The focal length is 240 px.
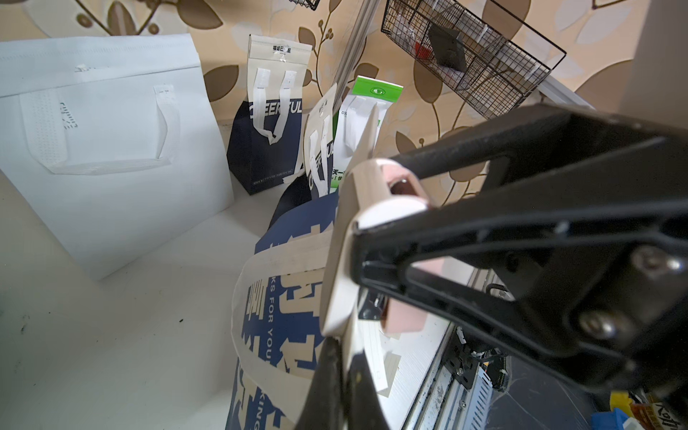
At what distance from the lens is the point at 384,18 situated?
1.915ft

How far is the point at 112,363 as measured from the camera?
290 mm

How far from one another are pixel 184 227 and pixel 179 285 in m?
0.095

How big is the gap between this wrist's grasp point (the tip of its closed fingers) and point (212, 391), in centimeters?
32.2

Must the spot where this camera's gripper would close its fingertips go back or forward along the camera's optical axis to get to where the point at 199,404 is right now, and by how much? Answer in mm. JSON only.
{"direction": "forward", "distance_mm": 205}

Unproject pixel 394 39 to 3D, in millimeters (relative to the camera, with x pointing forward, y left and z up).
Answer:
(592, -128, 404)

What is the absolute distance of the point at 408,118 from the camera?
0.777 meters

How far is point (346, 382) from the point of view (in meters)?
0.072

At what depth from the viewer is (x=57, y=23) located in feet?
1.125

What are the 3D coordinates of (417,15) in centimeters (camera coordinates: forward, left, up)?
(55.5, -17.3, 43.0)

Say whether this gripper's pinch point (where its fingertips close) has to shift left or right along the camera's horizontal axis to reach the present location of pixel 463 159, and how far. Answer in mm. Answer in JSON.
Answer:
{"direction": "right", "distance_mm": 52}

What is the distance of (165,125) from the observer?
331 mm

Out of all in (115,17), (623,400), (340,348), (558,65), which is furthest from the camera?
(623,400)

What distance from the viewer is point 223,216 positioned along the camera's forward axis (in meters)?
0.461

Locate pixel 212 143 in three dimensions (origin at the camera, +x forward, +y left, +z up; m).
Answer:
(0.393, 0.214, 0.109)

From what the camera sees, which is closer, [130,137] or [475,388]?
[130,137]

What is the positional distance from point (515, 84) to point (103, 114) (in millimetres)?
744

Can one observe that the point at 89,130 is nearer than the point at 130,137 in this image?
Yes

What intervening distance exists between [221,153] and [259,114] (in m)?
0.092

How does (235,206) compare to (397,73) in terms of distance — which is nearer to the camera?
(235,206)

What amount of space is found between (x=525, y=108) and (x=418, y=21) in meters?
0.590

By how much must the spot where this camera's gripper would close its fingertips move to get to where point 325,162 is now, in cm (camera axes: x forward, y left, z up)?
(33.1, 3.2, 13.7)

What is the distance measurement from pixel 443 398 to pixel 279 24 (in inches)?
32.58

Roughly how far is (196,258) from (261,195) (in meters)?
0.180

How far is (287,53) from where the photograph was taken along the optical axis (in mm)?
403

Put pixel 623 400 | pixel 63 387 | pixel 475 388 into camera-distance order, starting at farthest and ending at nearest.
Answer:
1. pixel 623 400
2. pixel 475 388
3. pixel 63 387

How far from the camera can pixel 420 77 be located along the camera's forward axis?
715 mm
